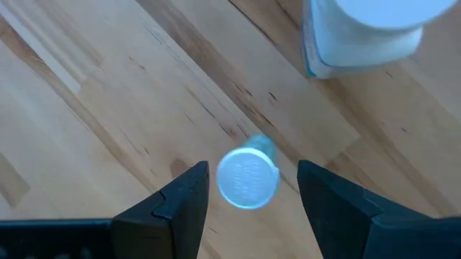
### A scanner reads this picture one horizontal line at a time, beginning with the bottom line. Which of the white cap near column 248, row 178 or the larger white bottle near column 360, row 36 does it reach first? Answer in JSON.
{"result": "the white cap"}

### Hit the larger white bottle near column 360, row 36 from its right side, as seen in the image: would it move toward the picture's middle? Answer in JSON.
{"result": "yes"}

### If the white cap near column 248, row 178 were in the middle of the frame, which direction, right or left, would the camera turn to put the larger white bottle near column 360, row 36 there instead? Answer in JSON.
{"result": "right"}

